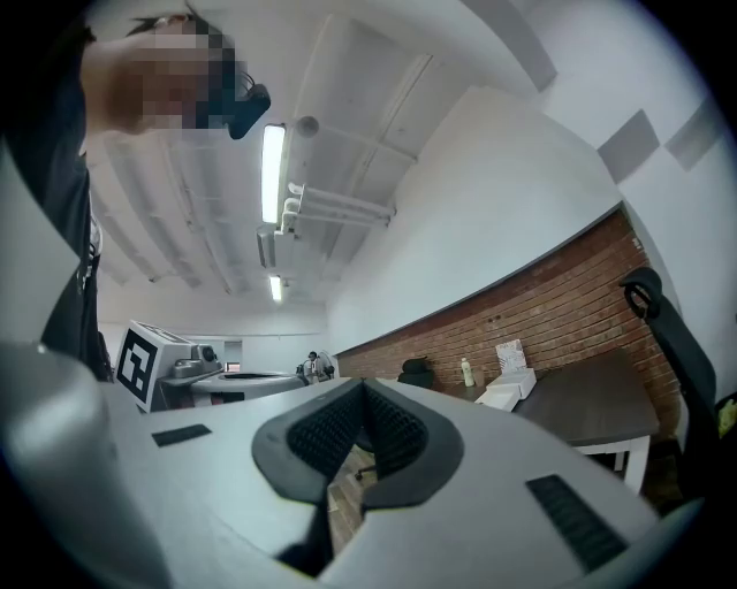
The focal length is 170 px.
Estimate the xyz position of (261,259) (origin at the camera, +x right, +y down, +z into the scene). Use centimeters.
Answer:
(-175.3, -55.9, 262.4)

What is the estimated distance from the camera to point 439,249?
1.54 meters

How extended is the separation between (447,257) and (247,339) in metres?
5.31

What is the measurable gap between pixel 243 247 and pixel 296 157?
2.37 meters

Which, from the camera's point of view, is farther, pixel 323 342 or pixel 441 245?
pixel 323 342

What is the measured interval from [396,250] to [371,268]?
2.415 feet

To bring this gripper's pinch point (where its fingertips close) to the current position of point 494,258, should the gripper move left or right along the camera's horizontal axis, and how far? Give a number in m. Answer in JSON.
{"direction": "right", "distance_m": 0.911}

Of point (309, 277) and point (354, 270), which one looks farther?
point (309, 277)

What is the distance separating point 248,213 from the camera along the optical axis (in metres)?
2.45

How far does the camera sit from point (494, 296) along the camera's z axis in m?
1.19

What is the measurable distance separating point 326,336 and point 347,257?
2.88 metres

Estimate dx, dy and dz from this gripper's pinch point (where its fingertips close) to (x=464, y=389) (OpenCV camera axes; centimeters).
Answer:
(75.3, 68.7, 102.3)

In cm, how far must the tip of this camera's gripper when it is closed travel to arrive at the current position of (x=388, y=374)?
275.1

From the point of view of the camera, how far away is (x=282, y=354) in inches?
179.51

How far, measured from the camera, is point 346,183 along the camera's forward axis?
2201 millimetres

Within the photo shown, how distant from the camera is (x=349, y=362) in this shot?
413.8cm

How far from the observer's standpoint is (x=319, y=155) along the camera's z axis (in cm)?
177.1

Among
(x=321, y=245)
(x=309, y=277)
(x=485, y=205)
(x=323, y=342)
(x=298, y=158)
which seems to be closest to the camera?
(x=485, y=205)

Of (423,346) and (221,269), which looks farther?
(221,269)

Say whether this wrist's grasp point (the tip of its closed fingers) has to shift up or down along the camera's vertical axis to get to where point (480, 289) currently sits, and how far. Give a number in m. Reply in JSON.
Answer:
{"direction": "up", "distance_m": 0.079}

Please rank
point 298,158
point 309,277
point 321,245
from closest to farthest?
point 298,158, point 321,245, point 309,277

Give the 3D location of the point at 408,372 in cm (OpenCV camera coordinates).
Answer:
(46.6, 90.0, 184.3)

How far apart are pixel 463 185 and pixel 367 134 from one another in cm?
116.0

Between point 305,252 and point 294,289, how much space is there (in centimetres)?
243.2

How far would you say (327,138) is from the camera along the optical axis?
1593 mm

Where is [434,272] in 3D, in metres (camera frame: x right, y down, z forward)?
(0.649, -0.200, 1.600)

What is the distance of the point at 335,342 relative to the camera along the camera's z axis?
467.5cm
